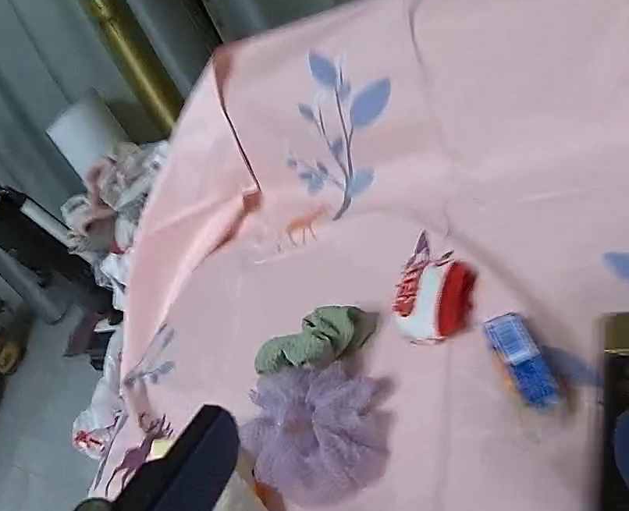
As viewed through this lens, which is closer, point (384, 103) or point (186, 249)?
point (384, 103)

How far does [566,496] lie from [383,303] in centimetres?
23.4

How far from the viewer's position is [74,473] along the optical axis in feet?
4.229

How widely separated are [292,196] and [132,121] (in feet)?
2.749

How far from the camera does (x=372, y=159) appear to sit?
1.822 feet

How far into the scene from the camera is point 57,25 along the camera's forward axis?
1.059m

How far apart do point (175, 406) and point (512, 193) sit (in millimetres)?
405

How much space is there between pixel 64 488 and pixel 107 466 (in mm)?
1129

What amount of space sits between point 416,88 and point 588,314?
309 mm

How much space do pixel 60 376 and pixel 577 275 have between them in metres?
1.888

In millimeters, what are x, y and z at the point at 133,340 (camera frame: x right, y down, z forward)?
(-295, 129, 725)

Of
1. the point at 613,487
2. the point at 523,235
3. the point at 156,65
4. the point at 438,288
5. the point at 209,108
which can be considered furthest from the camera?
the point at 156,65

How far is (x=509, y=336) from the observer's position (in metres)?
0.277

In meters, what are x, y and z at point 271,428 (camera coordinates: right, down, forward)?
(-0.037, 0.128, 0.346)

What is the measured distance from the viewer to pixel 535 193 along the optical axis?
16.57 inches

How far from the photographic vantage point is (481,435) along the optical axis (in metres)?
0.290

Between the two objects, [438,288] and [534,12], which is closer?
[438,288]

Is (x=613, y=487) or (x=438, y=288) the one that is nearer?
(x=613, y=487)

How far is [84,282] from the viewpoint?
131.7cm

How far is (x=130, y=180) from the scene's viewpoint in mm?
709

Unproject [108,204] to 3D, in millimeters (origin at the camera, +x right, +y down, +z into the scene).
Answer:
(-334, -81, 719)

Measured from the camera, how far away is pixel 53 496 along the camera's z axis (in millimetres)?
1272

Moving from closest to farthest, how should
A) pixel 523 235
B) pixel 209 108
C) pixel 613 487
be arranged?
pixel 613 487
pixel 523 235
pixel 209 108
